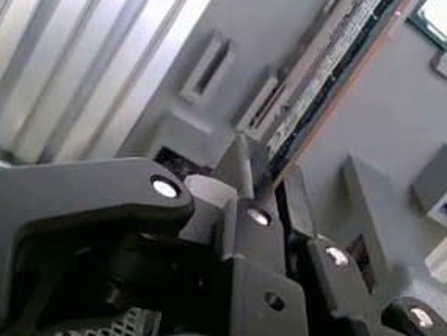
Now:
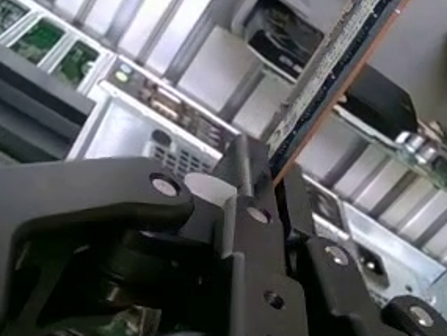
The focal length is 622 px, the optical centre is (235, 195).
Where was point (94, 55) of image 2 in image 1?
hidden
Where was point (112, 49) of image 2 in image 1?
hidden
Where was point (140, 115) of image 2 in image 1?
hidden
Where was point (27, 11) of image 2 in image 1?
out of view
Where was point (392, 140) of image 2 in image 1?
hidden
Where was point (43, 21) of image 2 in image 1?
out of view
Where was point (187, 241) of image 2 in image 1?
on the gripper
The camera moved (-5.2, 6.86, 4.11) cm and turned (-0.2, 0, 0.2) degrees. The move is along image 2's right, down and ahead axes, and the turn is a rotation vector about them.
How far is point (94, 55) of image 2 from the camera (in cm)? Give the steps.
In image 1: hidden, so can't triangulate
Depth: about 31.8 cm
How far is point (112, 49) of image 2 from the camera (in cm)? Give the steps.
In image 1: hidden, so can't triangulate
Depth: about 34.5 cm
